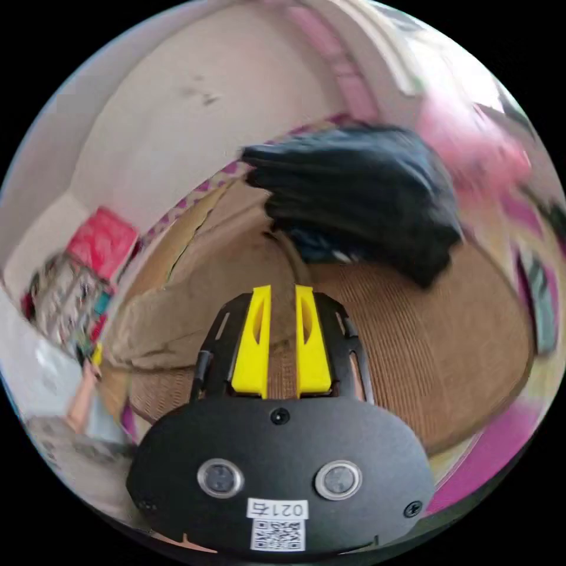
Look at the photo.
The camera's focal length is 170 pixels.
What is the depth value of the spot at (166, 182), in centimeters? 194.2 centimeters
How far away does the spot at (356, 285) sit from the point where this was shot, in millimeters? 349 millimeters
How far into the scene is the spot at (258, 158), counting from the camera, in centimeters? 34.2 centimeters
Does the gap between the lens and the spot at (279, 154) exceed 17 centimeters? yes
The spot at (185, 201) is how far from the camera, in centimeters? 221.3 centimeters
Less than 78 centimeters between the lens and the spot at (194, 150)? no
